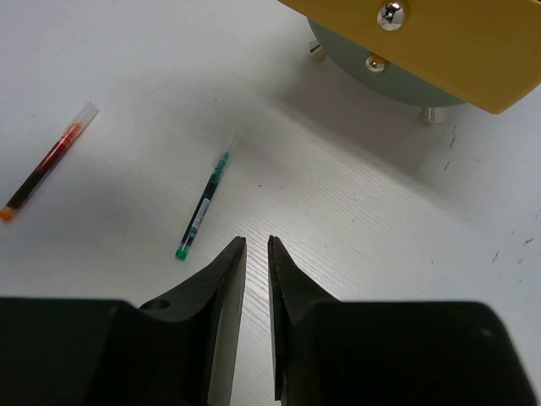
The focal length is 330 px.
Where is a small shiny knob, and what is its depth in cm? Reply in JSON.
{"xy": [391, 16], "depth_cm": 23.8}
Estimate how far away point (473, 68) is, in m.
0.243
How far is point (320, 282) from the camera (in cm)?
29.2
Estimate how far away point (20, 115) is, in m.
0.339
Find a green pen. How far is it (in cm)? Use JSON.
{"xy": [222, 160], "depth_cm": 33.2}
